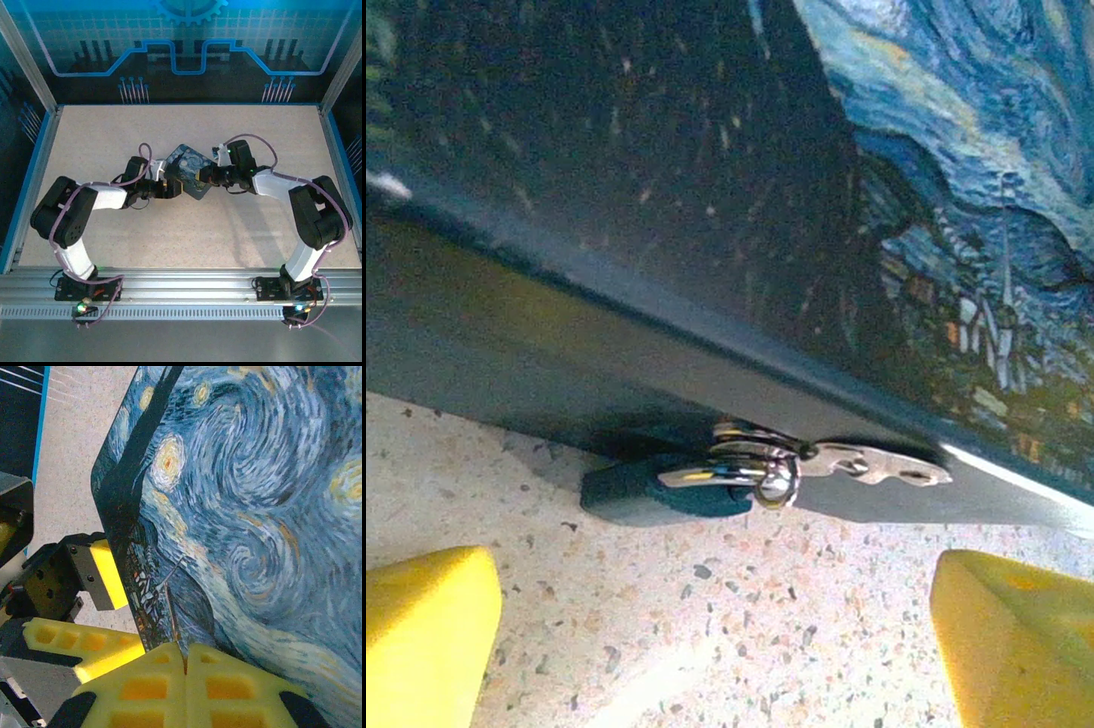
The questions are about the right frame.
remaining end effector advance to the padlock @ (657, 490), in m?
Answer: Still 0.013 m.
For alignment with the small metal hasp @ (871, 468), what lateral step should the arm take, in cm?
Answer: My estimate is 2.2 cm to the right.
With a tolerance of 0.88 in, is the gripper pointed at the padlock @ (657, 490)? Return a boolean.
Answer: True
